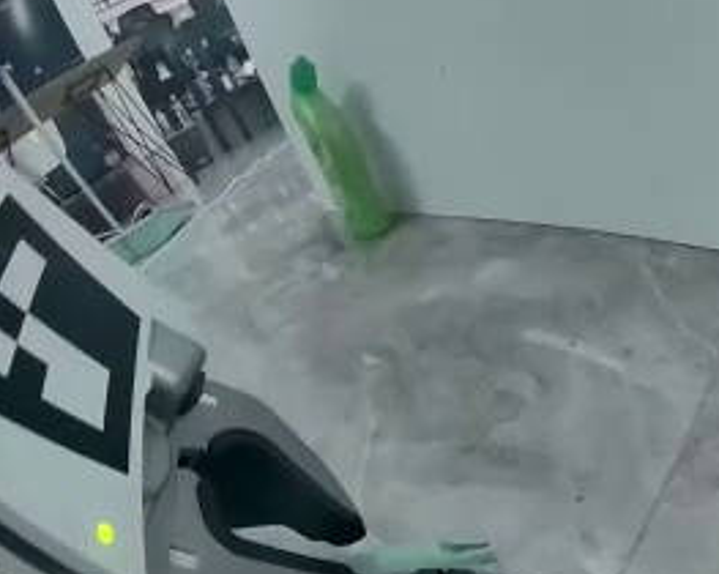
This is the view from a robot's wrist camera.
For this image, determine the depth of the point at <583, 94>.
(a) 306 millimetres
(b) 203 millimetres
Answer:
a
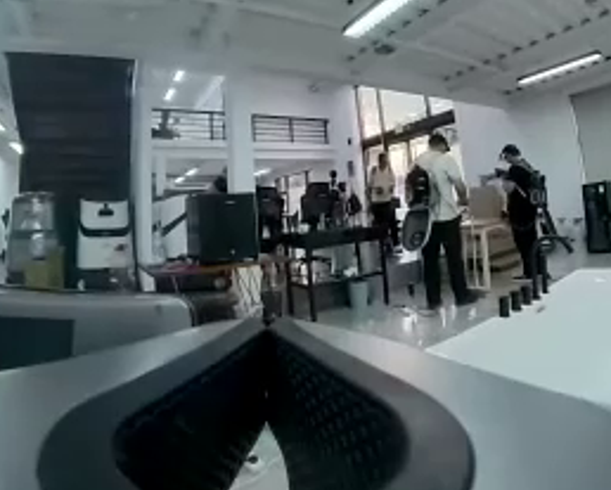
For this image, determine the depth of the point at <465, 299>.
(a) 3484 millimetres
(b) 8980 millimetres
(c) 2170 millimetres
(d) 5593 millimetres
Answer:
a
